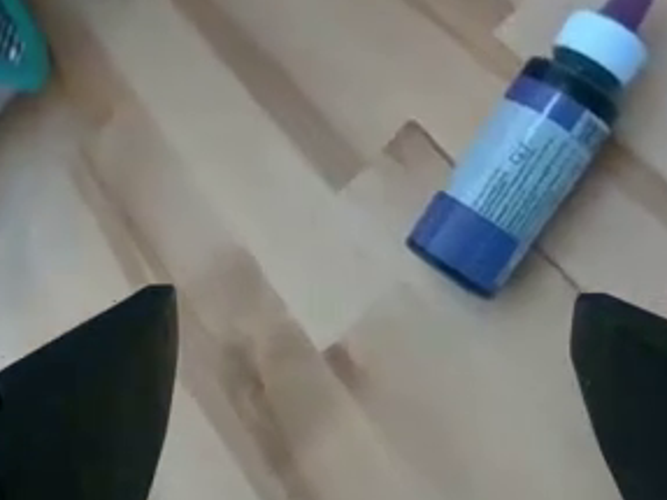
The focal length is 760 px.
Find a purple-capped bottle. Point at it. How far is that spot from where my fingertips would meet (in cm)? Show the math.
Where the fingertips would meet: at (378, 321), depth ≈ 11.0 cm
Purple-capped bottle: at (542, 136), depth ≈ 23.4 cm
Ahead = object depth − fingertip depth = 23.4 − 11.0 = 12.4 cm
Right of the fingertips ≈ 6.3 cm
Down from the fingertips ≈ -3.6 cm
Total distance = √(ahead² + right² + down²) = √(12.4² + 6.3² + (-3.6)²) = 14.4 cm
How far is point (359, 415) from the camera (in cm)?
27.5
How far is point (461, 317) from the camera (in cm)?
26.6
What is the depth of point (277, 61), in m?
0.340
